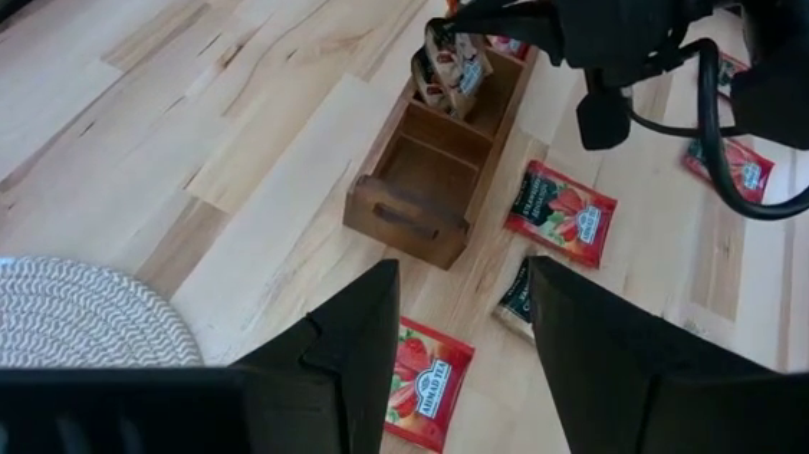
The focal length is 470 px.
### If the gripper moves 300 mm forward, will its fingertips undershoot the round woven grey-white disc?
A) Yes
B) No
B)

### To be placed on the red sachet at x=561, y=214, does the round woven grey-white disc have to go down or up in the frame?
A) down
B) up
B)

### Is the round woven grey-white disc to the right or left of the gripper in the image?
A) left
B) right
A)

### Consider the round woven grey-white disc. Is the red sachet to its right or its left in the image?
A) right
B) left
A)

